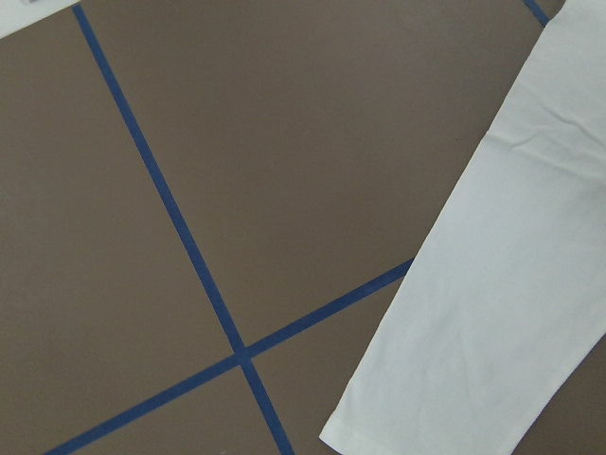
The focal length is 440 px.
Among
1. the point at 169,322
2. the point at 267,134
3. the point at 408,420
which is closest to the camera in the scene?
the point at 408,420

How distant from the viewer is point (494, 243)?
37.8 cm

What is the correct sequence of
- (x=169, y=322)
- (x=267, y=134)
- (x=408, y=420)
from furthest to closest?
(x=267, y=134) > (x=169, y=322) > (x=408, y=420)

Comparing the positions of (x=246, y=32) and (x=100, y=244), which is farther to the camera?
(x=246, y=32)

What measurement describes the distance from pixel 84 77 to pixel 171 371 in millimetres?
294

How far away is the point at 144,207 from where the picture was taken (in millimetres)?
398

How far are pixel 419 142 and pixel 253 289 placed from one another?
0.200 meters

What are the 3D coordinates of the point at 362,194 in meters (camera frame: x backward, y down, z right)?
(-0.393, -0.032, 0.052)

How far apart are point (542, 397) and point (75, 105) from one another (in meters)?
0.487

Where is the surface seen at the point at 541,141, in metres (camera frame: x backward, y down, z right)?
(-0.397, -0.080, 0.214)

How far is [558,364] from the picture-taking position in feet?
1.159

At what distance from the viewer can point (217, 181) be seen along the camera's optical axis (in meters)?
0.401

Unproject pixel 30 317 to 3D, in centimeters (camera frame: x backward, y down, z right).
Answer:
(-37.9, 7.5, -23.5)

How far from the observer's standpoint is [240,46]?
43.3cm

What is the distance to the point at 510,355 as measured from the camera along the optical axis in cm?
35.6

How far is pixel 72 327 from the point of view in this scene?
37.5cm

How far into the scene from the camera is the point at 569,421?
0.344 meters

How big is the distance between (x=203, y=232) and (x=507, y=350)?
0.274 metres

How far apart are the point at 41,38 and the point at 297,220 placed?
32.5 cm

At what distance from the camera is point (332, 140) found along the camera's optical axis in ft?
1.332

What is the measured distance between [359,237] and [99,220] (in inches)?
9.17

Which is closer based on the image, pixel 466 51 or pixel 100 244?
pixel 100 244

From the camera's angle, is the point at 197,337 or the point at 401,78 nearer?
the point at 197,337
